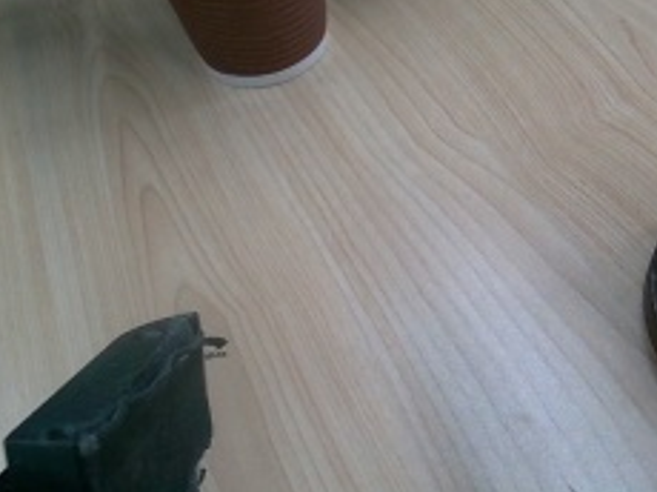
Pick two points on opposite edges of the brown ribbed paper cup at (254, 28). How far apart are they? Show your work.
Physical size ~ 6.1 cm
Edge pixels: (187, 28), (324, 28)
Size in pixels = 324 - 187 = 137 px
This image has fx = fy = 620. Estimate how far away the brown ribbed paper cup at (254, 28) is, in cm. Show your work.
Distance = focal length * physical size / size in pixels = 620 * 6.1 / 137 = 27.6 cm
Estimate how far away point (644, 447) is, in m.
0.177
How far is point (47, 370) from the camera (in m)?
0.215
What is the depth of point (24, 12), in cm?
34.9
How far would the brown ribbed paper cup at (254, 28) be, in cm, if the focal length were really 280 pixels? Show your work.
Distance = focal length * physical size / size in pixels = 280 * 6.1 / 137 = 12.5 cm
